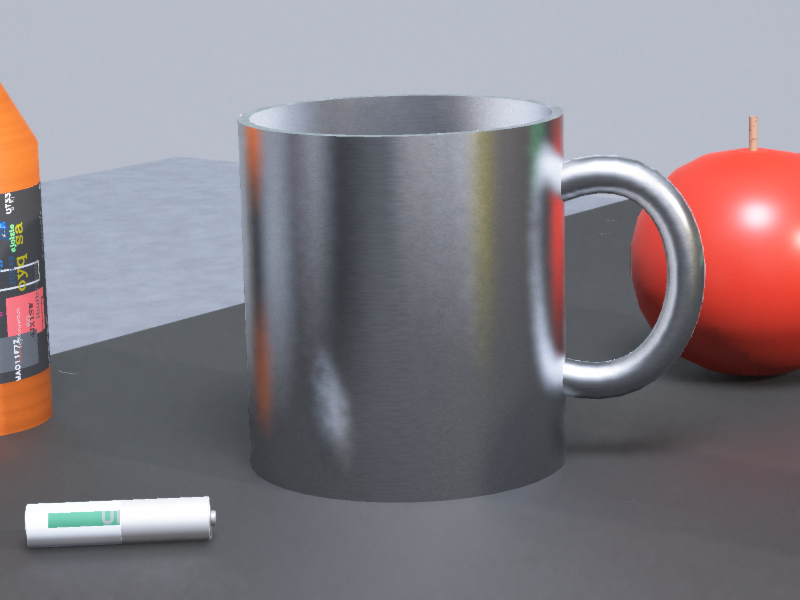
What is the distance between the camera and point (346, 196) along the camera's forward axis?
581mm

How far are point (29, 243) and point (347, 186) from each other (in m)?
0.128

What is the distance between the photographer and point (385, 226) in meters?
0.581

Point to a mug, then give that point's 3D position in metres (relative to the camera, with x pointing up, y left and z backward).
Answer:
(428,293), at (0.002, -0.007, -0.585)

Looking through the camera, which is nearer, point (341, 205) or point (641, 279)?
point (341, 205)

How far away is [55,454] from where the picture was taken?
648 millimetres

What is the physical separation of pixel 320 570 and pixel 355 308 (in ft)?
0.244

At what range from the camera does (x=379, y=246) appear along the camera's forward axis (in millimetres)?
582

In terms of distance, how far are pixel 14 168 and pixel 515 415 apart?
16.4cm

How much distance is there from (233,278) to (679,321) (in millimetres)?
4550

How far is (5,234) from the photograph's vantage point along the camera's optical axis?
0.660 meters

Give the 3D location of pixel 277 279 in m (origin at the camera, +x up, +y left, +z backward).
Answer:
(0.005, 0.031, -0.598)

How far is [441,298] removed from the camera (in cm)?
58.6

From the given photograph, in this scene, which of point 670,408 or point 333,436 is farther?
point 670,408

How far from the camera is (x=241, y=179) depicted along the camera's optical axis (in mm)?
612

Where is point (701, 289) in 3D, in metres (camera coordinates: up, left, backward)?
(0.003, -0.078, -0.613)

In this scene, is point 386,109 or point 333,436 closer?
point 333,436

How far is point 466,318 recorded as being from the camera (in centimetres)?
58.8
